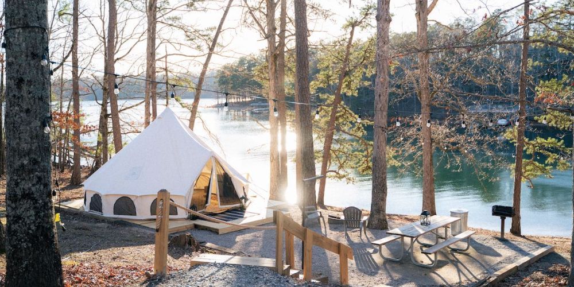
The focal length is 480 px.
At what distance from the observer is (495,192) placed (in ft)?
76.1

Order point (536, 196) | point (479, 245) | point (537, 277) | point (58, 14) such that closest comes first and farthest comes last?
point (537, 277) → point (479, 245) → point (58, 14) → point (536, 196)

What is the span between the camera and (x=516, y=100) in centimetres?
698

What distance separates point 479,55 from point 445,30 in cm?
596

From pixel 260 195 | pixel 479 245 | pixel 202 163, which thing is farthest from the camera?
pixel 260 195

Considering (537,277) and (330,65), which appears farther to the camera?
(330,65)

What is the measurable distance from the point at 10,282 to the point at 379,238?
22.2 feet

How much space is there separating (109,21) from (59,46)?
8.37 metres

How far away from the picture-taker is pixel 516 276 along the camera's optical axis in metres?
7.32

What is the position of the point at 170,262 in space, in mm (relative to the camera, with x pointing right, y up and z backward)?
(-1580, -1612, -6496)

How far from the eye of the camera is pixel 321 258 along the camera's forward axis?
312 inches

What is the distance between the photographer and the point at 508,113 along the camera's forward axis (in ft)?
35.5

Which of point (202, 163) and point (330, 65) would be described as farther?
point (330, 65)

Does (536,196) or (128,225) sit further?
(536,196)

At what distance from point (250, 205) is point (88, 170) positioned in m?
12.3

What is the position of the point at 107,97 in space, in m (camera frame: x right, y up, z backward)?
(-5.94, 1.51, -15.81)

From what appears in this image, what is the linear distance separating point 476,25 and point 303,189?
5404 mm

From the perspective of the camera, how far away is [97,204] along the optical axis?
10.5m

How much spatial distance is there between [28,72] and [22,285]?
1957mm

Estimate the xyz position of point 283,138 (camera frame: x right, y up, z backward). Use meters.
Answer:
(-0.12, 0.18, -15.95)

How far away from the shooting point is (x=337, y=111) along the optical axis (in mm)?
18125

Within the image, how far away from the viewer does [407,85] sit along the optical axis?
42.7 ft

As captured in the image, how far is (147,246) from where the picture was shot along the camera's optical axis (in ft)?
25.5
